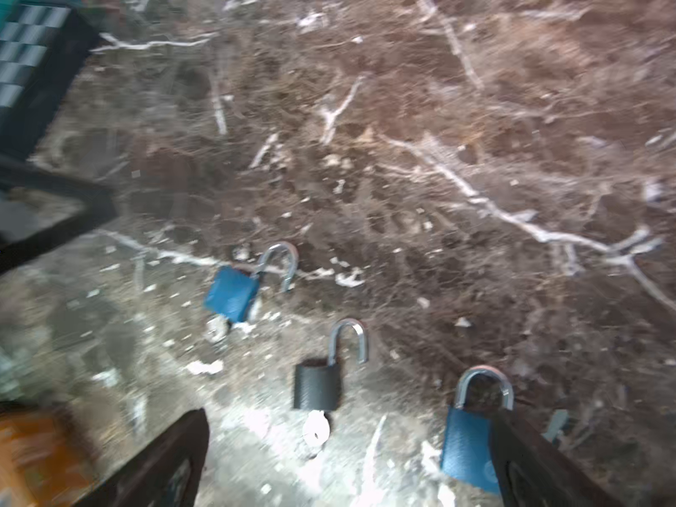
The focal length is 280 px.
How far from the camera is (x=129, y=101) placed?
351 millimetres

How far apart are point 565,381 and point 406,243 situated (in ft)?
0.415

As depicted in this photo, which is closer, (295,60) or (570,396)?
(570,396)

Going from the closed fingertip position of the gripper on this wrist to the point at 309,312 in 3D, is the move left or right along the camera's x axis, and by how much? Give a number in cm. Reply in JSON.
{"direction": "left", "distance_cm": 2.4}

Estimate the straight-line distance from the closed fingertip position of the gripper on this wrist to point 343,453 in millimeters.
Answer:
120

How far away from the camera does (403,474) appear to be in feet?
0.576

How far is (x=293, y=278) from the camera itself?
0.232m

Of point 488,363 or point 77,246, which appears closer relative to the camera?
point 488,363

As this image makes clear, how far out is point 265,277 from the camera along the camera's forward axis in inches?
9.41

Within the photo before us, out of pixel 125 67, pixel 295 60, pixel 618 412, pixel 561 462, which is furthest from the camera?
pixel 125 67

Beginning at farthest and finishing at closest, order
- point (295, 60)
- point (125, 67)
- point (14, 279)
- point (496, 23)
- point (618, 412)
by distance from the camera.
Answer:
1. point (125, 67)
2. point (14, 279)
3. point (295, 60)
4. point (496, 23)
5. point (618, 412)

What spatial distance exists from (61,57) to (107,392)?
397 millimetres

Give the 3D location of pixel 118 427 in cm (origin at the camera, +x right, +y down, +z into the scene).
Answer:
(-18.5, 13.7, 24.0)

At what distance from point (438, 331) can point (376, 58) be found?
234 mm

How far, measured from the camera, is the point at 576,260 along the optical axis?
0.181m

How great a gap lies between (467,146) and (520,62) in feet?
0.261

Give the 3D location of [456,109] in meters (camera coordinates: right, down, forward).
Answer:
(0.097, -0.110, 0.233)

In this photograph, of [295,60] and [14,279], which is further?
[14,279]

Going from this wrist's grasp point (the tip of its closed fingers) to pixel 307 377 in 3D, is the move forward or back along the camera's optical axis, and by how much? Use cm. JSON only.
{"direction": "forward", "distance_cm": 10.2}

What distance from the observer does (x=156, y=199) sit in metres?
0.297

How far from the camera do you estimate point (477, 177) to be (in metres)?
0.213

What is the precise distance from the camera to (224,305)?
22.7cm

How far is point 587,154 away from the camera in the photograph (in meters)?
0.196

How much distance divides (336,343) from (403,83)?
215mm

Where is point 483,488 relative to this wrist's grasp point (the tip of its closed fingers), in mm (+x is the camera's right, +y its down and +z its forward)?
(79, 69, 58)

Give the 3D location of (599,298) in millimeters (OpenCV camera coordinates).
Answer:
(164, 27, 172)

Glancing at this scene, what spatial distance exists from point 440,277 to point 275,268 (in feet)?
0.429
